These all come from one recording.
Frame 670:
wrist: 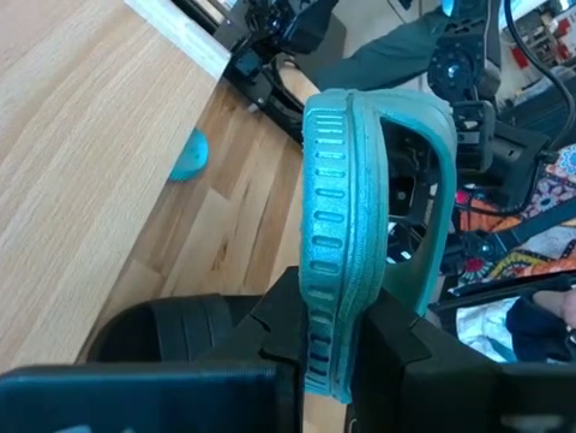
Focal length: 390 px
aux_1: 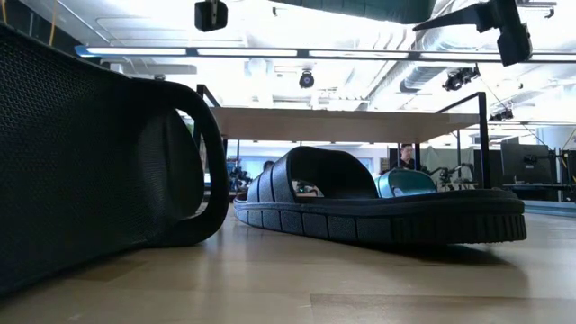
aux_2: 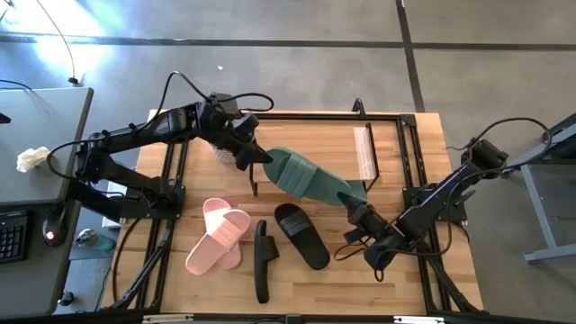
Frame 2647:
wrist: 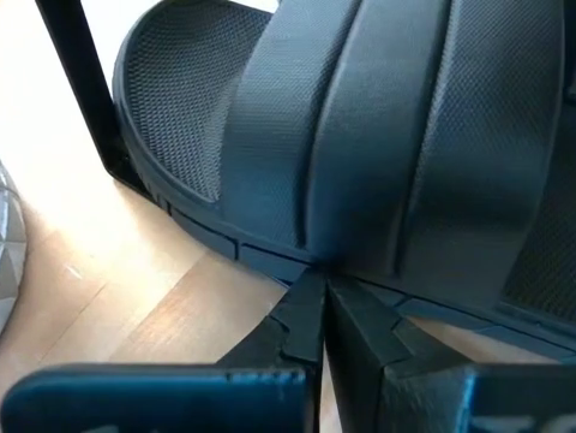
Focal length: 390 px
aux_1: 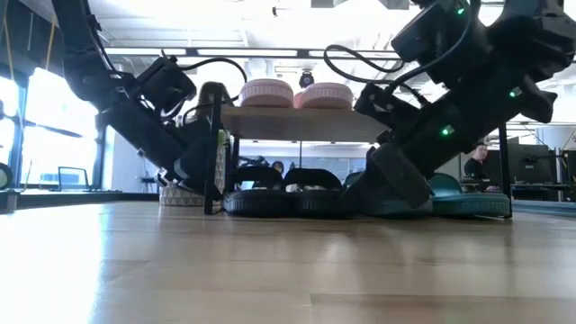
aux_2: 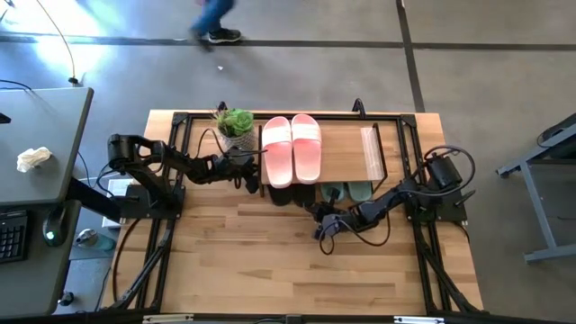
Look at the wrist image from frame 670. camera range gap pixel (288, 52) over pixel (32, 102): 0.331 m
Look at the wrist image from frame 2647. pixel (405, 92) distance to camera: 0.081 m
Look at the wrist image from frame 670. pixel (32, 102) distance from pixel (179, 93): 0.121 m
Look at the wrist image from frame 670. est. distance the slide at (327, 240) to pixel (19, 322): 0.196 m
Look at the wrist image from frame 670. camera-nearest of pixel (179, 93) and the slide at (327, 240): the slide at (327, 240)
